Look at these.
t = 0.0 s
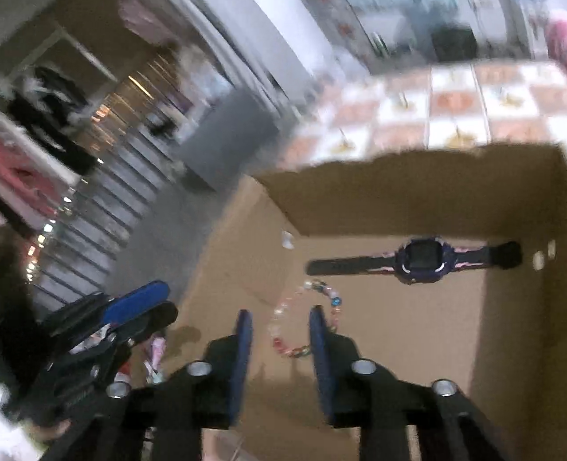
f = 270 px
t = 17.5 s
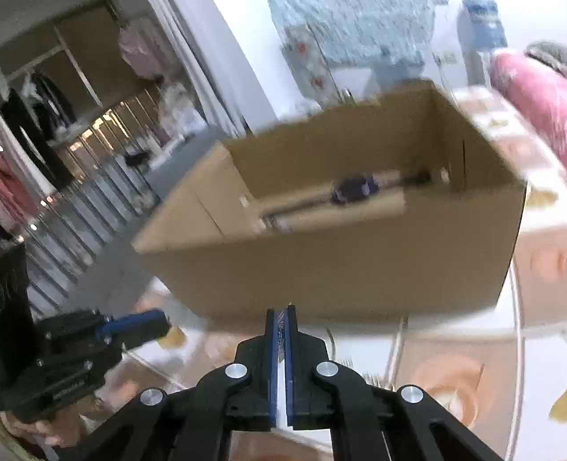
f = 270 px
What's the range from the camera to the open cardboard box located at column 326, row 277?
178 mm
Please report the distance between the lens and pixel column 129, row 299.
1290 mm
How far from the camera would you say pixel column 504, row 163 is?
112 mm
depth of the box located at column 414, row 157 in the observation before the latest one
189 mm
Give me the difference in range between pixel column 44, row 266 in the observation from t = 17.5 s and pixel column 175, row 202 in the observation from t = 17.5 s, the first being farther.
1348 mm
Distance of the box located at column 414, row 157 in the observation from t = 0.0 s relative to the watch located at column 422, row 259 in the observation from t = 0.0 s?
100 mm
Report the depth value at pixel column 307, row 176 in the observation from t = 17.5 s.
377 mm
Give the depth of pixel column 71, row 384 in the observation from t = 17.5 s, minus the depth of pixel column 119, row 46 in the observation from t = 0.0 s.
-1701 mm
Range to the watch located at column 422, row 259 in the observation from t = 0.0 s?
234 mm
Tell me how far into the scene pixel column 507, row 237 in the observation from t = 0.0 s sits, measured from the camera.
197 mm
